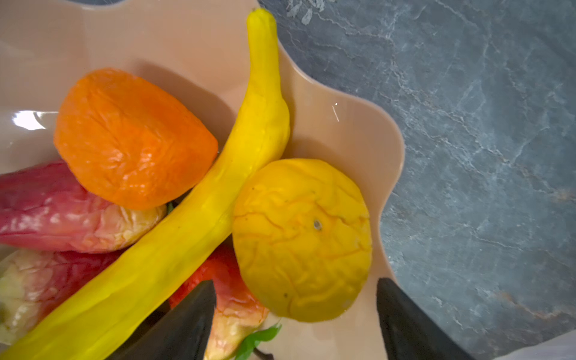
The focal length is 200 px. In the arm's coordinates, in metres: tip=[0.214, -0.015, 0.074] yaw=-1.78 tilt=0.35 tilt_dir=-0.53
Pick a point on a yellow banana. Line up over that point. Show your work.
Yellow banana: pixel (218, 199)
Spot straight below the gripper: (279, 233)
Gap right in the picture ≈ -0.034 m
Gap up in the picture ≈ 0.039 m
Picture right, in the arm's axes = (cos(yaw), sin(yaw)) = (cos(-1.78), sin(-1.78)) = (-0.208, -0.978)
Picture up, in the arm's axes = (-sin(yaw), cos(yaw)) = (0.978, -0.208)
Move = gap right × picture right + gap up × picture up = -0.034 × (-0.208, -0.978) + 0.039 × (0.978, -0.208) = (0.045, 0.025) m
Goal = tip + move = (0.214, -0.015) + (0.045, 0.025) = (0.259, 0.010) m
Distance to move = √(0.045² + 0.025²) = 0.051 m
Lined up already (within 0.02 m)? 0.051 ≥ 0.02, so no
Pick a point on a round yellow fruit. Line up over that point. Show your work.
Round yellow fruit: pixel (302, 240)
Spot straight below the gripper: (279, 233)
Gap right in the picture ≈ 0.006 m
Gap up in the picture ≈ 0.027 m, after correcting for the viewing angle (in raw pixels, the point is below the landing spot)
Picture right, in the arm's axes = (cos(yaw), sin(yaw)) = (cos(-1.78), sin(-1.78)) = (-0.208, -0.978)
Picture up, in the arm's axes = (-sin(yaw), cos(yaw)) = (0.978, -0.208)
Move = gap right × picture right + gap up × picture up = 0.006 × (-0.208, -0.978) + 0.027 × (0.978, -0.208) = (0.025, -0.011) m
Goal = tip + move = (0.214, -0.015) + (0.025, -0.011) = (0.239, -0.026) m
Distance to move = √(0.025² + (-0.011)²) = 0.027 m
Lined up already (within 0.02 m)? 0.027 ≥ 0.02, so no
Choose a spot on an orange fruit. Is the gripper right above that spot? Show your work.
Orange fruit: pixel (130, 140)
Spot straight below the gripper: (279, 233)
Gap right in the picture ≈ -0.062 m
Gap up in the picture ≈ 0.066 m
Picture right, in the arm's axes = (cos(yaw), sin(yaw)) = (cos(-1.78), sin(-1.78)) = (-0.208, -0.978)
Picture up, in the arm's axes = (-sin(yaw), cos(yaw)) = (0.978, -0.208)
Move = gap right × picture right + gap up × picture up = -0.062 × (-0.208, -0.978) + 0.066 × (0.978, -0.208) = (0.077, 0.047) m
Goal = tip + move = (0.214, -0.015) + (0.077, 0.047) = (0.291, 0.032) m
Distance to move = √(0.077² + 0.047²) = 0.090 m
Lined up (within 0.02 m)? 0.090 ≥ 0.02, so no
